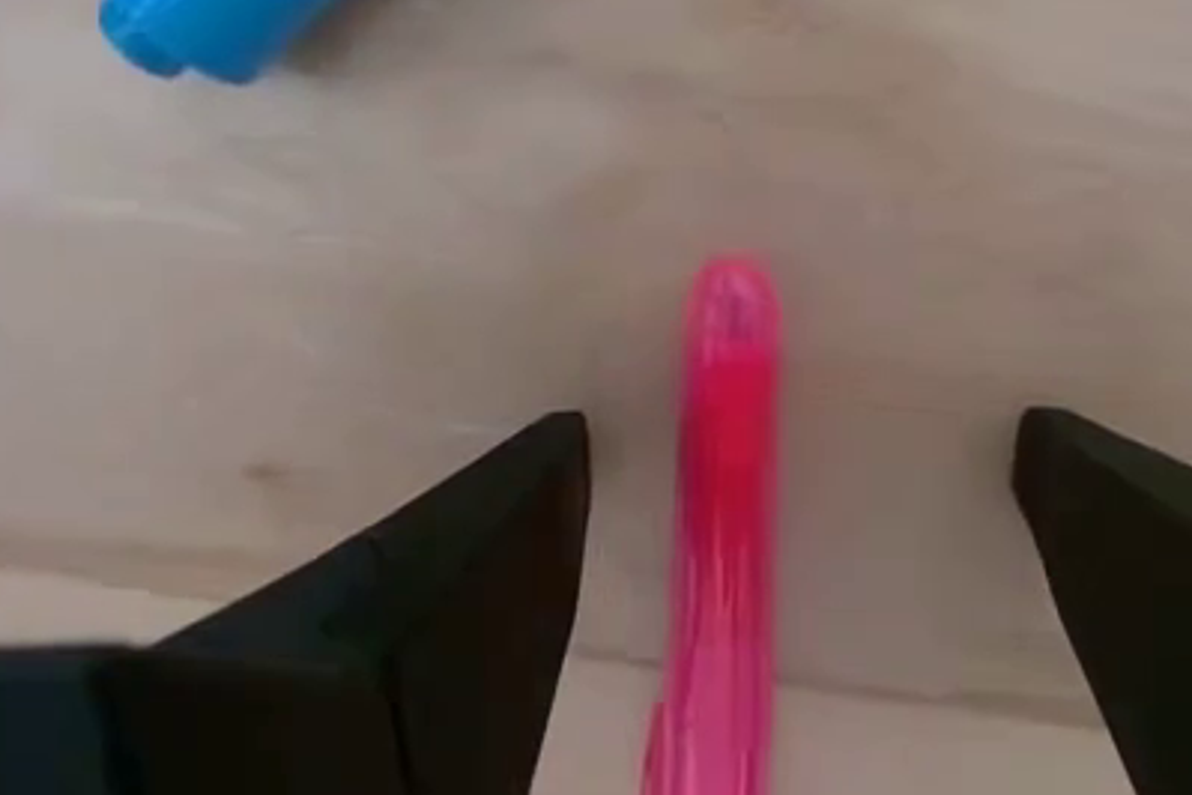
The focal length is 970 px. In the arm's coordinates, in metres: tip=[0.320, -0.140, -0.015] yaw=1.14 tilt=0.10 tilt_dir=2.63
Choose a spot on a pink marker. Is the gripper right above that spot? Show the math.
Pink marker: pixel (724, 527)
Going straight down, the gripper lands at: (820, 460)
Error right in the picture ≈ -0.010 m
Error up in the picture ≈ -0.006 m
Picture right, in the arm's axes = (cos(yaw), sin(yaw)) = (cos(1.14), sin(1.14)) = (0.418, 0.909)
Picture up, in the arm's axes = (-sin(yaw), cos(yaw)) = (-0.909, 0.418)
Move = error right × picture right + error up × picture up = -0.010 × (0.418, 0.909) + (-0.006) × (-0.909, 0.418) = (0.001, -0.012) m
New position = tip + move = (0.320, -0.140) + (0.001, -0.012) = (0.321, -0.152) m
Distance to move = √(0.001² + (-0.012)²) = 0.012 m
Lined up (within 0.02 m)? 0.012 < 0.02, so yes
